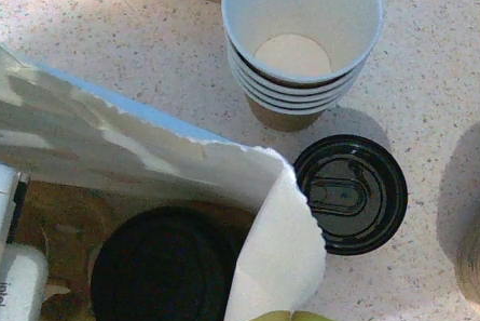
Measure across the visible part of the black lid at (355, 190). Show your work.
Actual size ≈ 8.8 cm
Opposite edges: (331, 136), (380, 246)
Size in pixels = √((380 − 331)² + (246 − 136)²) = 120 px
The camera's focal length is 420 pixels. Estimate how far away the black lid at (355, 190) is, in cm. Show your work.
Depth = focal length × actual size / size in pixels = 420 × 8.8 / 120 = 30.8 cm
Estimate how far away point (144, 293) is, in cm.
22.4
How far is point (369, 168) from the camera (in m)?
0.33
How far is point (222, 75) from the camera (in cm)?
36.9
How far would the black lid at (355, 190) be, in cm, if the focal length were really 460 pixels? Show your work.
Depth = focal length × actual size / size in pixels = 460 × 8.8 / 120 = 33.7 cm
